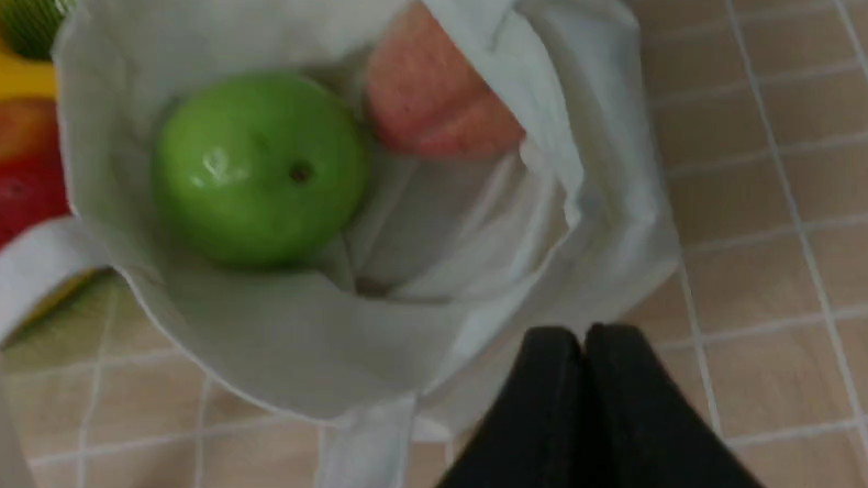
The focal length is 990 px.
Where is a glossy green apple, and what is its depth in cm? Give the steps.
Pixel: (259, 165)
Opposite edges: (152, 170), (368, 170)
Span in pixels = 368 - 152 = 216 px
Actual span ≈ 7.9 cm
Depth = focal length · actual span / span in pixels = 990 · 7.9 / 216 = 36.2 cm
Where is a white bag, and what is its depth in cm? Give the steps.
Pixel: (519, 242)
Opposite edges: (61, 137), (653, 290)
Span in pixels = √((653 - 61)² + (290 - 137)²) = 611 px
Actual span ≈ 21.9 cm
Depth = focal length · actual span / span in pixels = 990 · 21.9 / 611 = 35.5 cm
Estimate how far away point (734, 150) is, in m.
0.422
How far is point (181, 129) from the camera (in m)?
0.370
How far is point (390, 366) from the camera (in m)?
0.341
